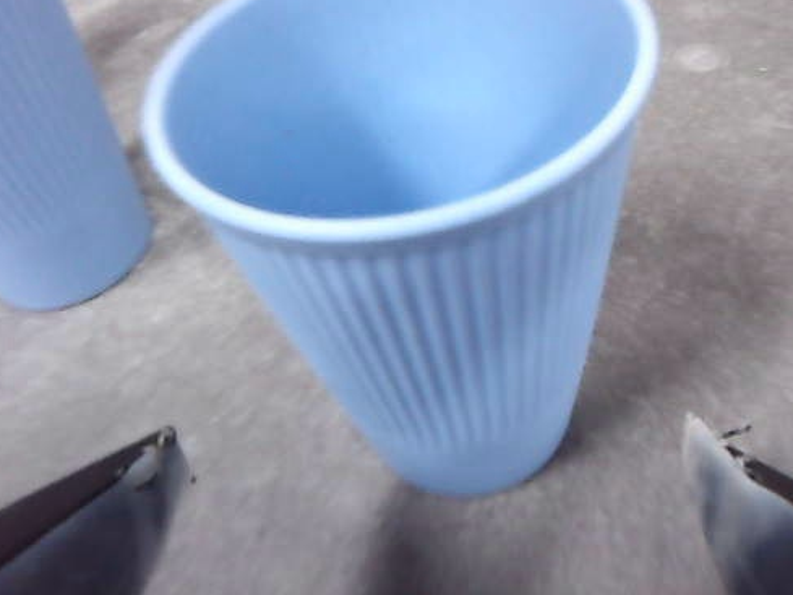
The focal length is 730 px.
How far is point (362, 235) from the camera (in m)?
0.097
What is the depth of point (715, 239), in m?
0.226
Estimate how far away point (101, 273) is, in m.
0.237
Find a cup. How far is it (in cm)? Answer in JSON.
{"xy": [412, 231], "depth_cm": 9.7}
